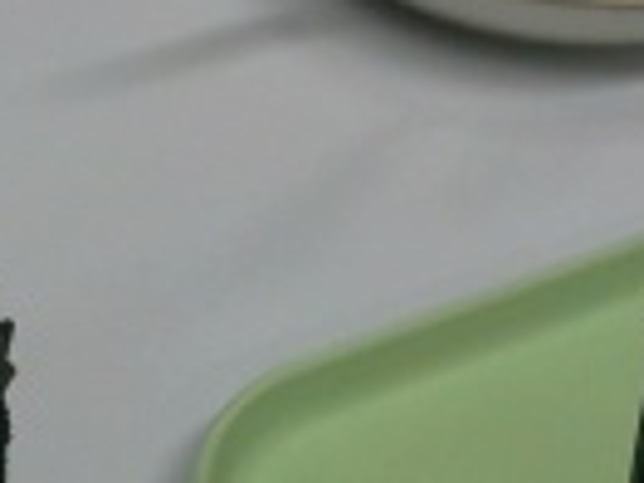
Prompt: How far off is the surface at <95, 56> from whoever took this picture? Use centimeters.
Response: 31.6

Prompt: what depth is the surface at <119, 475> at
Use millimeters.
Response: 210

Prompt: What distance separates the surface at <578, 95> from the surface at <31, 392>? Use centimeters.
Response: 17.9

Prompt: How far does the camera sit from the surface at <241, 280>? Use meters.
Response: 0.252

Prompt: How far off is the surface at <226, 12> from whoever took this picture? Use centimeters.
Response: 33.7

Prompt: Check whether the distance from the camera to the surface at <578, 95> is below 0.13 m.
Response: no

